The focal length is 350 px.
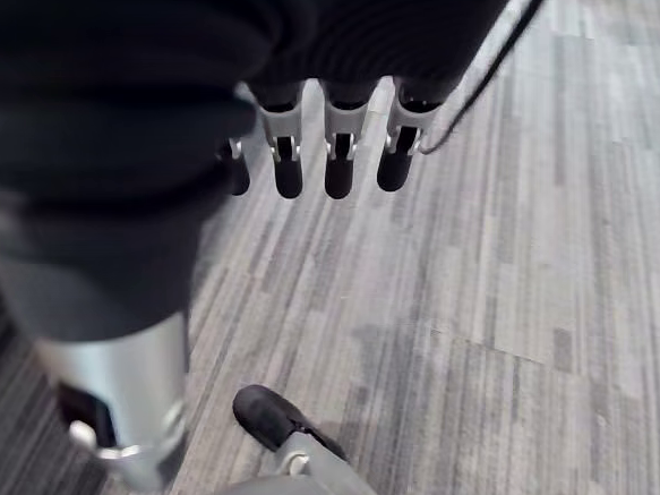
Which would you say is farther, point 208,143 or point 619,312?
point 619,312

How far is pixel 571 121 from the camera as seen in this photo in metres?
0.787

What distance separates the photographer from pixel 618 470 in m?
0.457

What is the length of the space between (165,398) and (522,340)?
1.854 ft

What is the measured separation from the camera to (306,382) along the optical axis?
513 mm

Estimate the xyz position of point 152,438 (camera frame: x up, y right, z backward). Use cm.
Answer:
(-6.0, -5.6, -10.9)

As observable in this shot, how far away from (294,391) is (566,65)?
0.987m

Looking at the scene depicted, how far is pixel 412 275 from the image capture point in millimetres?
593

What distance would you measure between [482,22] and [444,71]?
13 millimetres

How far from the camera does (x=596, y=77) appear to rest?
867mm

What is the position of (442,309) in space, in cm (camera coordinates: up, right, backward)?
(-10.1, 18.0, -56.4)

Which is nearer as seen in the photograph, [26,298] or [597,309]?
[26,298]

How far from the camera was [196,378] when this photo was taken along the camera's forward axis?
20.33 inches

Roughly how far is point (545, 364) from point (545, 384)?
30mm

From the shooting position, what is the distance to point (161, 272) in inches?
3.08

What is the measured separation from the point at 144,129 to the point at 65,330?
0.186ft

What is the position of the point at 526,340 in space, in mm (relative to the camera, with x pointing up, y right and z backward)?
(-144, 304, -540)

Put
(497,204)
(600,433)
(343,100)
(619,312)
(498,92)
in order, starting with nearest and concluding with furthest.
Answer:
(343,100)
(600,433)
(619,312)
(497,204)
(498,92)

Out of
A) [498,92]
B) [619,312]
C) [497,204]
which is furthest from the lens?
[498,92]

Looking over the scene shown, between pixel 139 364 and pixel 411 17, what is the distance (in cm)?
10.2

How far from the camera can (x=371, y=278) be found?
0.591 meters

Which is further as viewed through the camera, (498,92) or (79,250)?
(498,92)

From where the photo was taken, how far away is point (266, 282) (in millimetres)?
584
